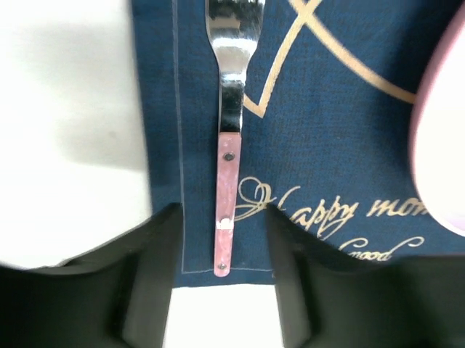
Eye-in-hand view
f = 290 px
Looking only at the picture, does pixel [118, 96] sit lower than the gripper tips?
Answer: no
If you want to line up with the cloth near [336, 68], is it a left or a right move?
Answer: right
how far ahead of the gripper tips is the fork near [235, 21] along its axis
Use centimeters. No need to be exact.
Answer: 4
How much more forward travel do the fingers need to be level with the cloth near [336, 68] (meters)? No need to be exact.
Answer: 0.04
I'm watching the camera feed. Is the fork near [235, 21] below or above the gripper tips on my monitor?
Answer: above
